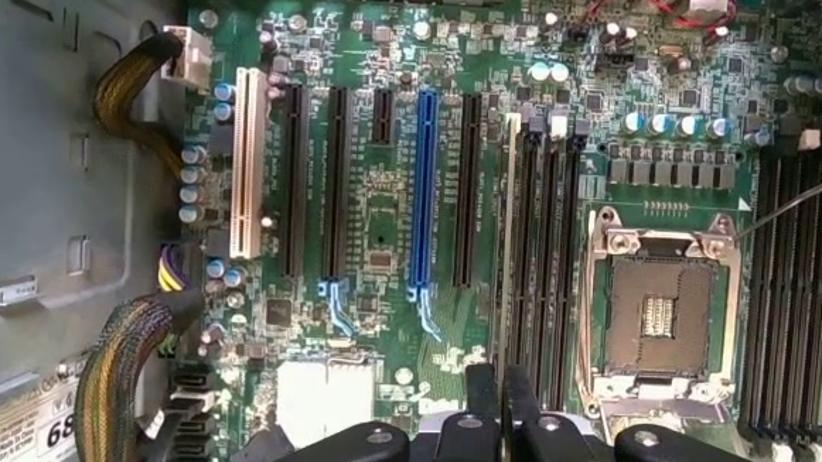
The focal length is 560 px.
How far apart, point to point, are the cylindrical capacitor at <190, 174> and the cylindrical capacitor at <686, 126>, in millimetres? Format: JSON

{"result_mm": 227}

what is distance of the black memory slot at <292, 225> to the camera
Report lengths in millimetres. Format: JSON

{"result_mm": 253}

